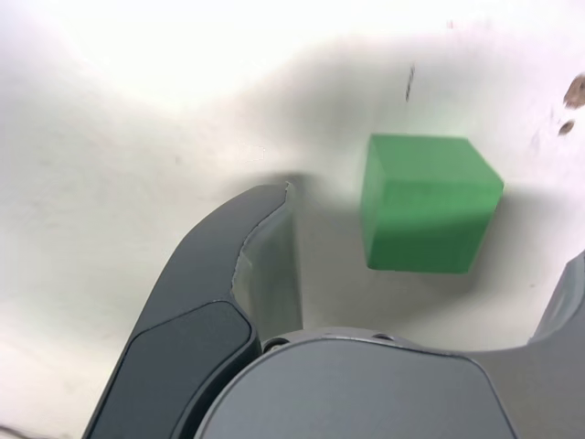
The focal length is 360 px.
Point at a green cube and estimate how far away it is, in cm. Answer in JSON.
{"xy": [431, 194], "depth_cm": 11.6}
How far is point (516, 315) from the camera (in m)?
0.199
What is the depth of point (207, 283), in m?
0.081
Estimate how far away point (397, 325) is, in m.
0.212
